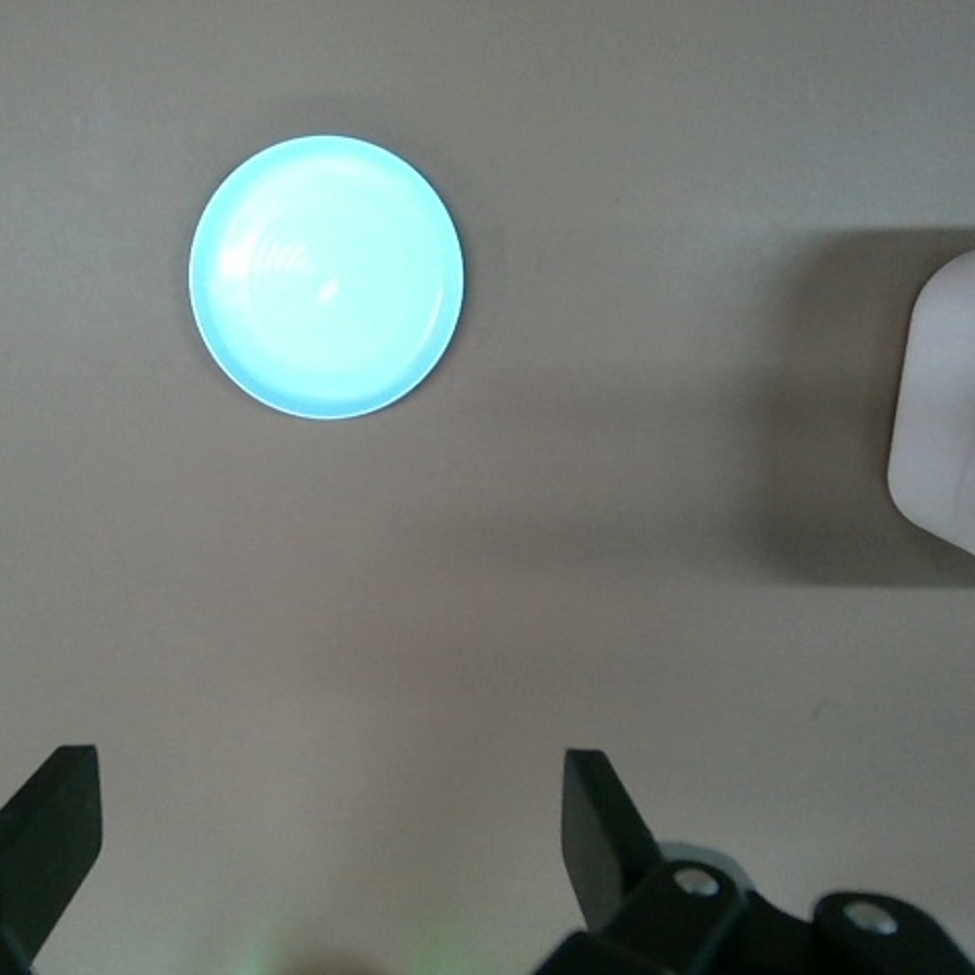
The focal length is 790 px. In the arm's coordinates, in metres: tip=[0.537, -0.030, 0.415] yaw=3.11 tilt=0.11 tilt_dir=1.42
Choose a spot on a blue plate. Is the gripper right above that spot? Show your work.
Blue plate: pixel (326, 263)
Spot straight below the gripper: (372, 471)
Offset right in the picture ≈ -0.029 m
Offset up in the picture ≈ 0.147 m
Picture right, in the arm's axes = (cos(yaw), sin(yaw)) = (cos(3.11), sin(3.11)) = (-1.000, 0.032)
Picture up, in the arm's axes = (-sin(yaw), cos(yaw)) = (-0.032, -1.000)
Move = offset right · picture right + offset up · picture up = -0.029 · (-1.000, 0.032) + 0.147 · (-0.032, -1.000) = (0.024, -0.148) m
Target = tip + move = (0.537, -0.030) + (0.024, -0.148) = (0.561, -0.178) m
Length of the move = √(0.024² + (-0.148)²) = 0.150 m
Lined up (within 0.02 m)? 0.150 ≥ 0.02, so no
